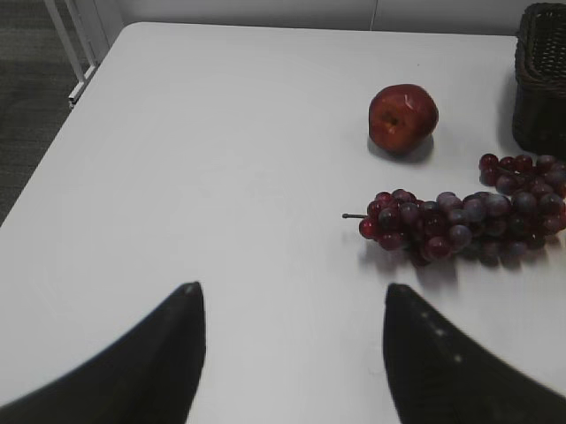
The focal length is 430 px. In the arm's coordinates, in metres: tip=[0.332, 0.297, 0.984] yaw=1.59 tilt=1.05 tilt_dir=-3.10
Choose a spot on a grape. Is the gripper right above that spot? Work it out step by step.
Grape: at (460, 229)
Spot straight below the gripper: below the image
Offset right in the image: about 0.138 m
Offset up in the image: about 0.160 m
Image right, in the arm's axes = (cos(yaw), sin(yaw)) = (cos(1.59), sin(1.59)) = (-0.019, 1.000)
Image up, in the arm's axes = (-sin(yaw), cos(yaw)) = (-1.000, -0.019)
Move = offset right * image right + offset up * image up = 0.138 * (-0.019, 1.000) + 0.160 * (-1.000, -0.019) = (-0.163, 0.135) m
Target = tip + move = (0.332, 0.297) + (-0.163, 0.135) = (0.169, 0.432) m
Length of the move = sqrt((-0.163)^2 + 0.135^2) = 0.212 m
Lined up (within 0.02 m)? 0.212 >= 0.02, so no
